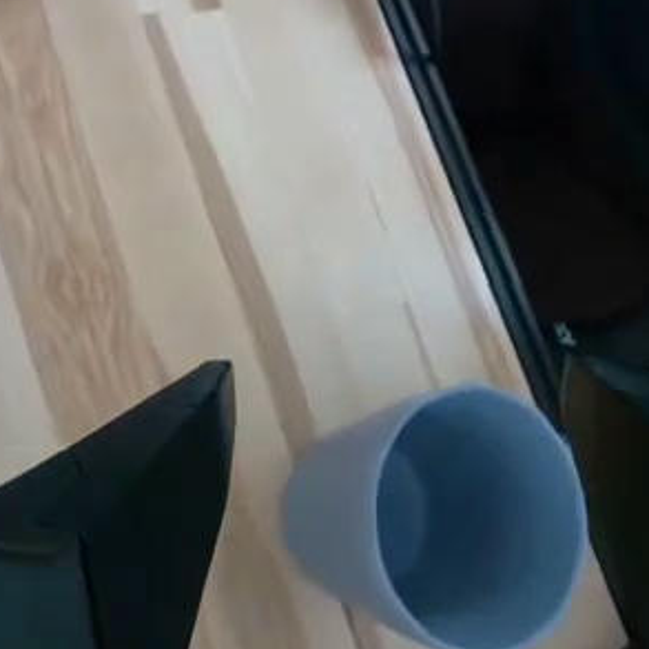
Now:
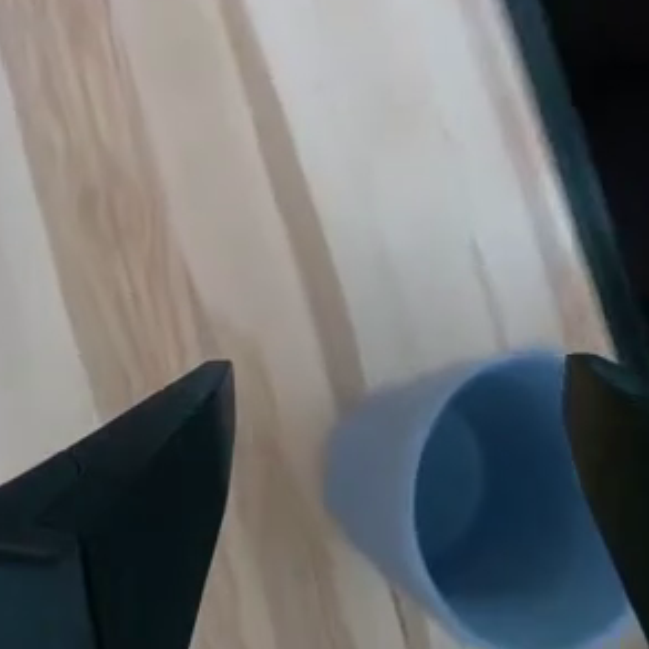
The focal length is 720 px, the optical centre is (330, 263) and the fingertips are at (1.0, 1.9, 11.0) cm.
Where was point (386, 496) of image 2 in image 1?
[346, 526]
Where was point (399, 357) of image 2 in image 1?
[345, 407]
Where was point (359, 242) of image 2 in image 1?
[304, 305]
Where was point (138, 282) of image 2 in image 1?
[103, 350]
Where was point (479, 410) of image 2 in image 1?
[420, 445]
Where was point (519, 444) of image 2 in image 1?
[455, 474]
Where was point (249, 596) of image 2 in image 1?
[218, 626]
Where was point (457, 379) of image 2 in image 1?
[405, 413]
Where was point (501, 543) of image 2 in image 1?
[450, 566]
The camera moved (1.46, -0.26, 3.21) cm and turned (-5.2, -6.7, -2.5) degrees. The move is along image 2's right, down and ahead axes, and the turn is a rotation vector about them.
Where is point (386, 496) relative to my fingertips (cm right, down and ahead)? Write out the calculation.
In image 1: (346, 526)
Lens distortion: small
Without the rotation = (346, 526) rotated by (5.2, 6.7, 2.5) degrees = (419, 458)
Disparity in y = 458 - 496 = -38 px
Pixels from centre = 458 - 263 = 195 px
Depth = (focal length × move down - pixels from centre × move ahead) / disparity = (720 × (-0.26) - 195 × 3.21) / (-38) = (-187.2 - 625.95) / (-38) = -813.15 / (-38) = 21.4 cm
Right of the camera = (x - centre x) × depth / focal length = (386 - 330) × 21.4 / 720 = 1.7 cm
Down from the camera = (y - centre y) × depth / focal length = (496 - 263) × 21.4 / 720 = 6.9 cm
Offset = (right, down, depth) - fingertips = (1.7, 6.9, 21.4) - (1.0, 1.9, 11.0) = (0.7, 5.0, 10.4) cm
If I closed now, would that point be between the fingertips? no
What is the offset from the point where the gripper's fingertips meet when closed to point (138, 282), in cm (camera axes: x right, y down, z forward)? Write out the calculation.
In image 1: (103, 350)
Lens distortion: small
Without the rotation = (103, 350) rotated by (5.2, 6.7, 2.5) degrees = (192, 275)
Disparity in x = 192 - 138 = 54 px
Pixels from centre = 192 - 330 = -138 px
Depth = (focal length × move right - pixels from centre × move ahead) / disparity = (720 × 1.46 - (-138) × 3.21) / 54 = (1051.2 - (-442.98)) / 54 = 1494.18 / 54 = 27.7 cm
Right of the camera = (x - centre x) × depth / focal length = (138 - 330) × 27.7 / 720 = -7.4 cm
Down from the camera = (y - centre y) × depth / focal length = (282 - 263) × 27.7 / 720 = 0.7 cm
Offset = (right, down, depth) - fingertips = (-7.4, 0.7, 27.7) - (1.0, 1.9, 11.0) = (-8.4, -1.2, 16.7) cm
If I closed now, would that point be between the fingertips? no
